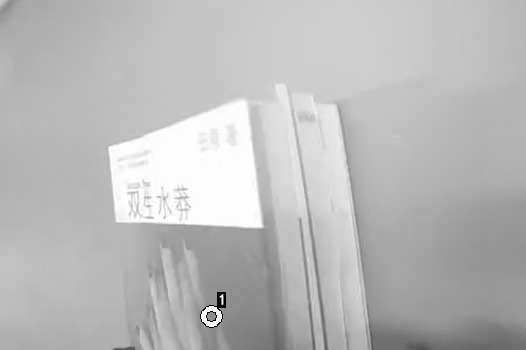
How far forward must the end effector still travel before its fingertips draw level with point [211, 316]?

2.3 inches

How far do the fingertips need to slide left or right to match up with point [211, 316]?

left 1.3 inches

